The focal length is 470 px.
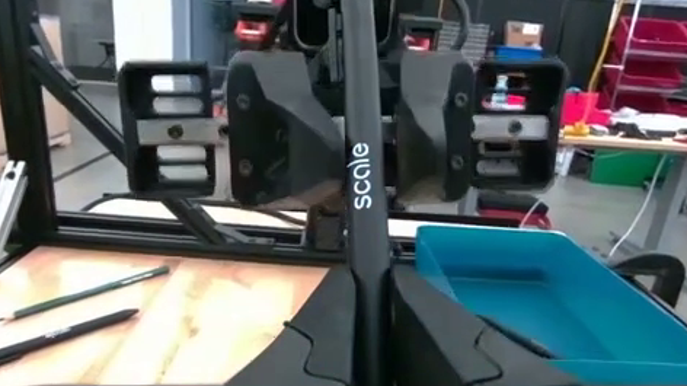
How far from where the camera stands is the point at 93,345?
15.56 inches

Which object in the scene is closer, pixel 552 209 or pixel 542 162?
pixel 542 162

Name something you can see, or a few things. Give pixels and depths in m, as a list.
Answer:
- black pen (352, 131): 0.118 m

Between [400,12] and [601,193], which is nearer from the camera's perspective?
[400,12]

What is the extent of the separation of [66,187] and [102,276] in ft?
9.511

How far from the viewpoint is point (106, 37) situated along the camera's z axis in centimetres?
490.1

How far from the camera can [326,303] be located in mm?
83

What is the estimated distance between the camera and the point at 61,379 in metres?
0.353

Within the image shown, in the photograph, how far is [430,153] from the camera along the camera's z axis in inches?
5.84

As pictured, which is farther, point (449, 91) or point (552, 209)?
point (552, 209)

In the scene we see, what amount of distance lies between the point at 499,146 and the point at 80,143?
4242 millimetres

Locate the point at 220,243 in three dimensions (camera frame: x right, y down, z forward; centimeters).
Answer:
(-15.1, 6.2, 56.8)

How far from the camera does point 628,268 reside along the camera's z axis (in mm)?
583

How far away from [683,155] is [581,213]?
0.825 metres

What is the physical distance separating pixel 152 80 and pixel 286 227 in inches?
19.25

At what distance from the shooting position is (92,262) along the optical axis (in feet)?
1.736

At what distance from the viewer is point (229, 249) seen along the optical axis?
56.8cm

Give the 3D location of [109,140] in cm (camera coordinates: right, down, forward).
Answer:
(-26.5, -5.9, 52.2)
